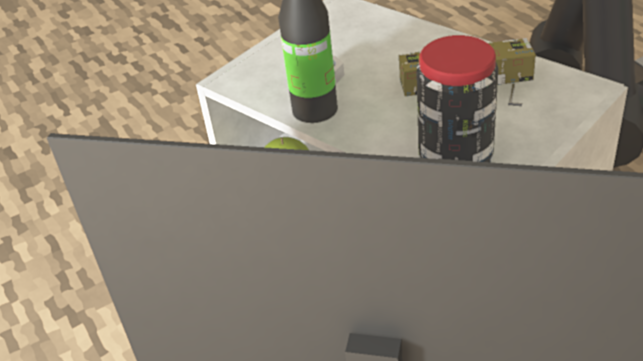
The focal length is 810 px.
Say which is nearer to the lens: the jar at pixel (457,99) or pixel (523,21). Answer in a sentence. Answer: Looking at the jar at pixel (457,99) and pixel (523,21), the camera sits closer to the jar at pixel (457,99).
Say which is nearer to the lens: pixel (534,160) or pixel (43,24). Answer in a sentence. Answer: Looking at pixel (534,160) and pixel (43,24), the camera sits closer to pixel (534,160).
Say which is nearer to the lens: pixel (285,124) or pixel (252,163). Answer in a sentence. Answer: Looking at pixel (285,124) and pixel (252,163), the camera sits closer to pixel (252,163).
